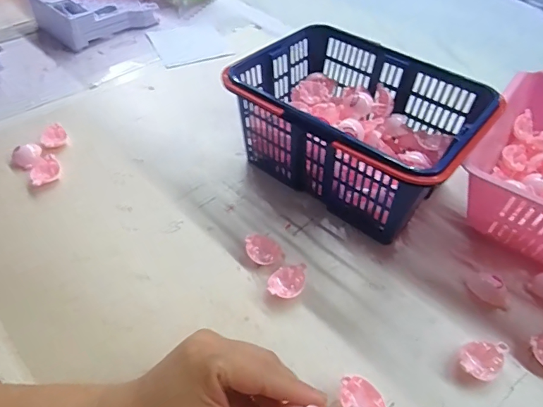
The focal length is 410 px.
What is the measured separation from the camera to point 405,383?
314 mm

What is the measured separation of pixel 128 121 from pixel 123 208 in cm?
14.8

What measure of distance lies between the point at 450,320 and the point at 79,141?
44.6 cm

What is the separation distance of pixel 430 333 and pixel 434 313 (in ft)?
0.065

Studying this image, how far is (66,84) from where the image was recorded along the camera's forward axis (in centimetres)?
57.5

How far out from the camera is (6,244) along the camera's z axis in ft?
1.270

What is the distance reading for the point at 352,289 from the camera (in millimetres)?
370

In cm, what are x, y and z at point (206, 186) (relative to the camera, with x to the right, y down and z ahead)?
(-7.1, -1.8, 44.7)

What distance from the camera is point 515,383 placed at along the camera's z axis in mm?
314

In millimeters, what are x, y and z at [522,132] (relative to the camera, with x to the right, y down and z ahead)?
(281, -80, 456)

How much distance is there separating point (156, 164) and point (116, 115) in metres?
0.108

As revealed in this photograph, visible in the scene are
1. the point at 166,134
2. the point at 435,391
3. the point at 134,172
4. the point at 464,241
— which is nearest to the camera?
the point at 435,391

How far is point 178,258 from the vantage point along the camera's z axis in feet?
1.264

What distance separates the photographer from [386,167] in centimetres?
32.0

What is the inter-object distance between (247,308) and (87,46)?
20.48 inches

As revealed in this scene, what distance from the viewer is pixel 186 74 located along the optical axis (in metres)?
0.603

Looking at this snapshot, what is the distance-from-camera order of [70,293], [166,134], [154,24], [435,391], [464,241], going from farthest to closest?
[154,24] > [166,134] > [464,241] > [70,293] > [435,391]

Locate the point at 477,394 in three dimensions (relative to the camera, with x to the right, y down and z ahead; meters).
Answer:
(0.156, 0.145, 0.307)

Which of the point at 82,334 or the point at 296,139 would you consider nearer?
the point at 82,334

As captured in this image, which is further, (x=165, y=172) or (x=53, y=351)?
(x=165, y=172)

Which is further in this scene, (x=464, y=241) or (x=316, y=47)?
(x=316, y=47)

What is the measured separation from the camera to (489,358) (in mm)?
315

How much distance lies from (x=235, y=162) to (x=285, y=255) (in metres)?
0.148
